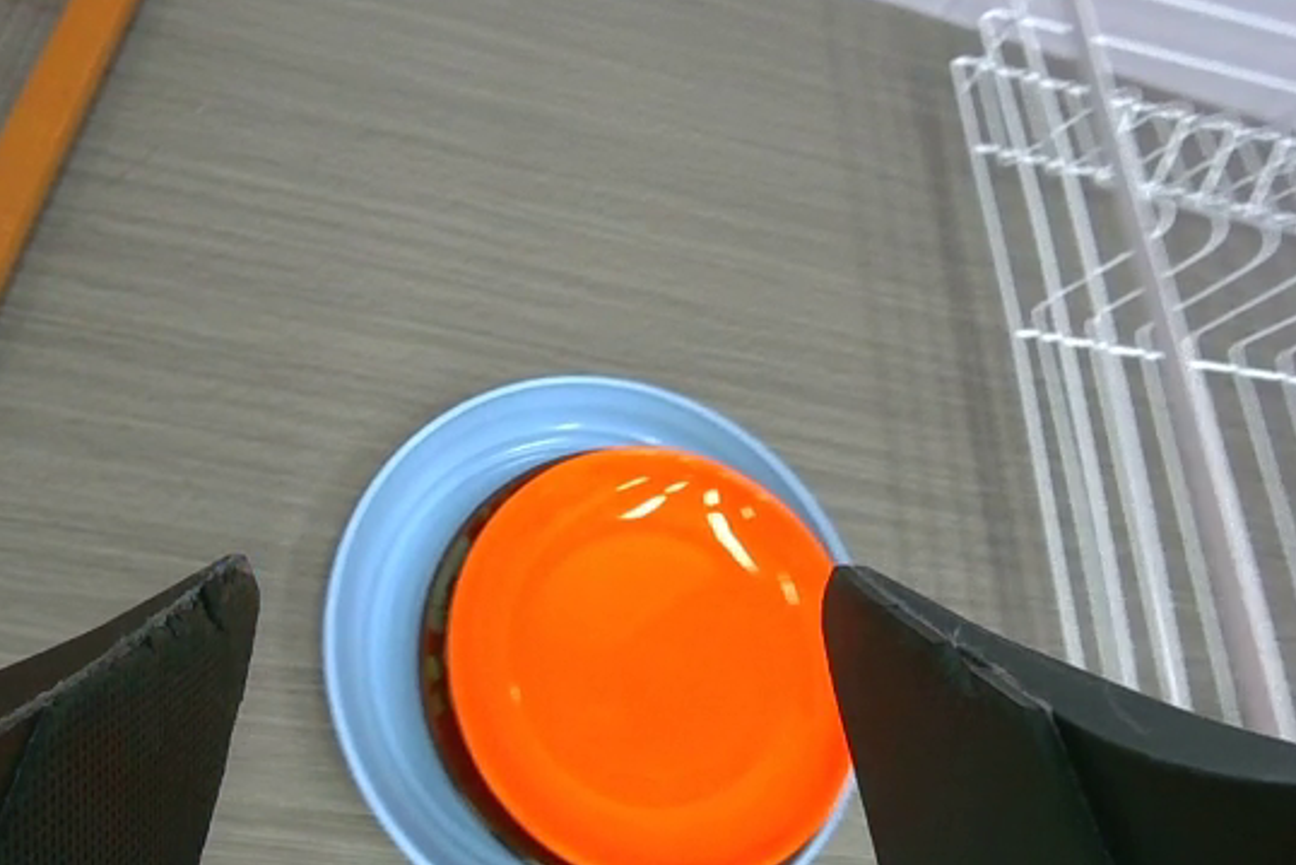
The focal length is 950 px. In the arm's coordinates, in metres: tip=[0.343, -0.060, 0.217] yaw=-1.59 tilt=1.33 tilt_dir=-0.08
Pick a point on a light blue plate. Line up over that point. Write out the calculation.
Light blue plate: pixel (523, 427)
Where the gripper would land: (415, 761)
Offset right in the picture ≈ 0.032 m
Offset up in the picture ≈ 0.123 m
Picture right, in the arm's axes = (cos(yaw), sin(yaw)) = (cos(-1.59), sin(-1.59)) = (-0.019, -1.000)
Picture up, in the arm's axes = (-sin(yaw), cos(yaw)) = (1.000, -0.019)
Move = offset right × picture right + offset up × picture up = 0.032 × (-0.019, -1.000) + 0.123 × (1.000, -0.019) = (0.122, -0.034) m
Target = tip + move = (0.343, -0.060) + (0.122, -0.034) = (0.465, -0.094) m
Length of the move = √(0.122² + (-0.034)²) = 0.127 m
Lined up before moving (within 0.02 m)? 0.127 ≥ 0.02, so no
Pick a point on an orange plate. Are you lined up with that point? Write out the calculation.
Orange plate: pixel (641, 680)
Where the gripper would land: (415, 761)
Offset right in the picture ≈ 0.075 m
Offset up in the picture ≈ 0.028 m
Picture right, in the arm's axes = (cos(yaw), sin(yaw)) = (cos(-1.59), sin(-1.59)) = (-0.019, -1.000)
Picture up, in the arm's axes = (-sin(yaw), cos(yaw)) = (1.000, -0.019)
Move = offset right × picture right + offset up × picture up = 0.075 × (-0.019, -1.000) + 0.028 × (1.000, -0.019) = (0.027, -0.076) m
Target = tip + move = (0.343, -0.060) + (0.027, -0.076) = (0.370, -0.136) m
Length of the move = √(0.027² + (-0.076)²) = 0.081 m
Lined up (within 0.02 m)? 0.081 ≥ 0.02, so no
